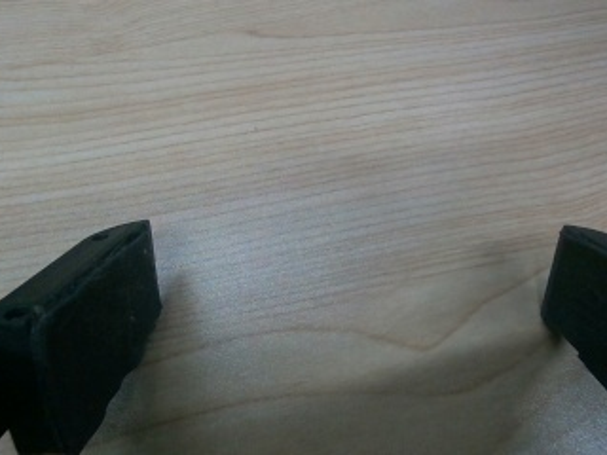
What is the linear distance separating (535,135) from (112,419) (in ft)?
0.542

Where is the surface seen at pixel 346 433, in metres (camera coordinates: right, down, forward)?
(0.012, 0.059, 0.116)

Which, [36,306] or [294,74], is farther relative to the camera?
[294,74]

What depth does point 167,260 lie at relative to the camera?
131 millimetres

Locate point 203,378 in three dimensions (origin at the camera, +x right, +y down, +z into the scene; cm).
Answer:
(-2.9, 4.4, 12.1)

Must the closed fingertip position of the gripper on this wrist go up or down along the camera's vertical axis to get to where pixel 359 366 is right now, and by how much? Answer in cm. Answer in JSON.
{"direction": "down", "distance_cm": 3.4}

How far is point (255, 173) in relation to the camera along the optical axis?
0.463 ft

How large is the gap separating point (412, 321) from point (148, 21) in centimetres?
15.0

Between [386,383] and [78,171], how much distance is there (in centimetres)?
12.1

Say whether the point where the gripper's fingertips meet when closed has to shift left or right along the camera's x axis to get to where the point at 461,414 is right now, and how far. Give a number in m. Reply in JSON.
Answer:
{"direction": "right", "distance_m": 0.034}

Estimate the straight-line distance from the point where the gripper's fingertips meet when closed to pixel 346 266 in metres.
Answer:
0.019

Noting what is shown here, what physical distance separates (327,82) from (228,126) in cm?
4.1

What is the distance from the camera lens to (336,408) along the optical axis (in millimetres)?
118

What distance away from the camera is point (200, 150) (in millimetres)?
144

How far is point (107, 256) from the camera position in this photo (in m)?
0.077

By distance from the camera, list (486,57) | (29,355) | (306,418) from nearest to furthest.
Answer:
(29,355) < (306,418) < (486,57)

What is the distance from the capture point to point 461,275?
0.429ft

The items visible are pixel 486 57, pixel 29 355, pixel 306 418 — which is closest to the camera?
pixel 29 355

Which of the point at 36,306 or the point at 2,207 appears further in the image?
the point at 2,207

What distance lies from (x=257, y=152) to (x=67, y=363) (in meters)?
0.093

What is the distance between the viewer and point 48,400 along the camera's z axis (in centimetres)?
6.3

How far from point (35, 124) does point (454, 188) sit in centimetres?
14.8

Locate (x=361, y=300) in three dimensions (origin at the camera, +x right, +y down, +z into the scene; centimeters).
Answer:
(1.8, 2.3, 12.8)

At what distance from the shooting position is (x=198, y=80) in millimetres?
154

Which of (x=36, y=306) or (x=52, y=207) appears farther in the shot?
(x=52, y=207)

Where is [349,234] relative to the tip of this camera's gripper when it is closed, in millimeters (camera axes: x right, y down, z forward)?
(3, -5, 21)

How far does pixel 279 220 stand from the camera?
5.34 inches
